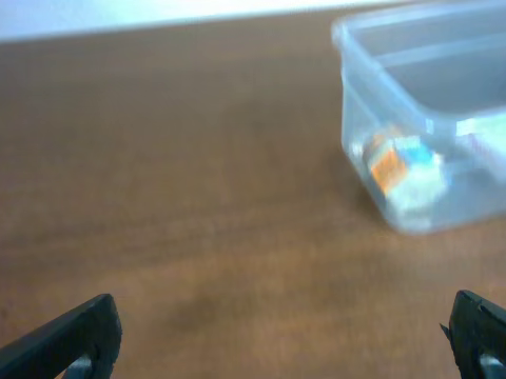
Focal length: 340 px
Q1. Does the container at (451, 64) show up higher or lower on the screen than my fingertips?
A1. In the frame, the container at (451, 64) appears higher than the fingertips.

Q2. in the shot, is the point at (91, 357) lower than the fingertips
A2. Yes.

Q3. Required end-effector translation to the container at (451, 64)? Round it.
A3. 14 cm to the right, 4 cm up and 23 cm forward in the gripper frame.

